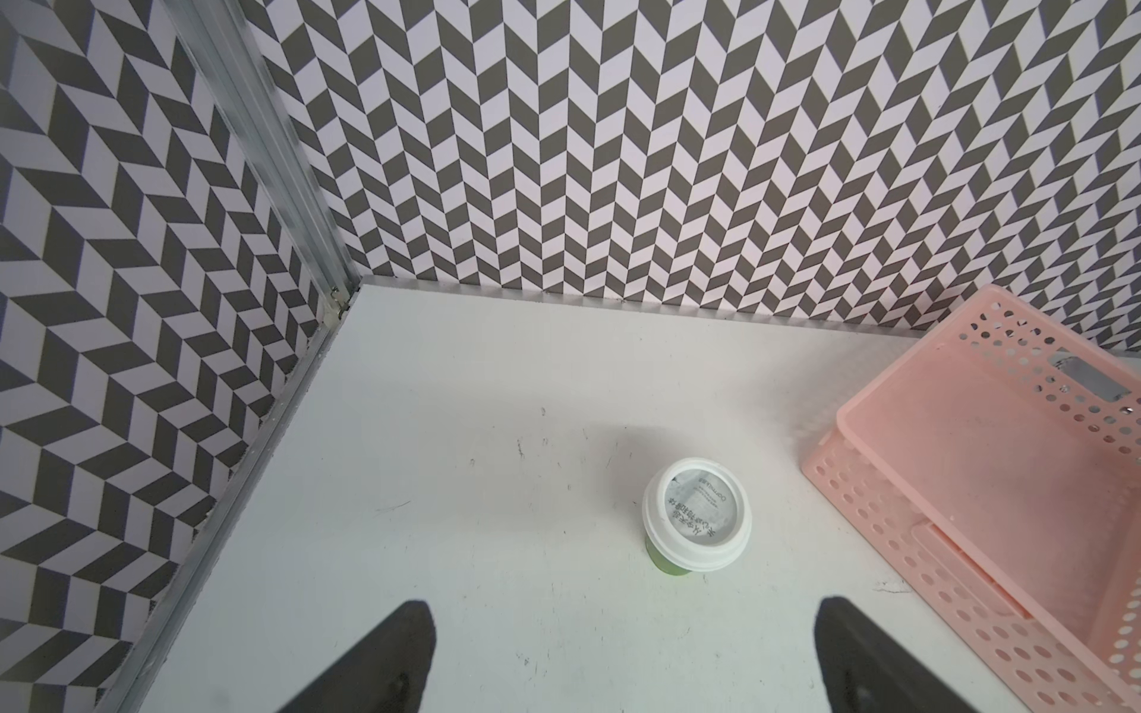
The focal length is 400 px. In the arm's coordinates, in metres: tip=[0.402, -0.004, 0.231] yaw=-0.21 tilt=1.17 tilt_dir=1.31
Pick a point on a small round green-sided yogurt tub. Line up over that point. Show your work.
Small round green-sided yogurt tub: at (695, 503)
Where the gripper would land: (560, 687)
Gap right in the picture ≈ 0.084 m
Gap up in the picture ≈ 0.092 m
Picture right, in the arm's axes = (cos(yaw), sin(yaw)) = (cos(-0.21), sin(-0.21)) = (0.978, -0.208)
Picture up, in the arm's axes = (-sin(yaw), cos(yaw)) = (0.208, 0.978)
Move = gap right * picture right + gap up * picture up = 0.084 * (0.978, -0.208) + 0.092 * (0.208, 0.978) = (0.101, 0.073) m
New position = tip + move = (0.402, -0.004) + (0.101, 0.073) = (0.503, 0.069) m
Length of the move = sqrt(0.101^2 + 0.073^2) = 0.125 m
Lined up before the move (within 0.02 m)? 0.125 >= 0.02, so no
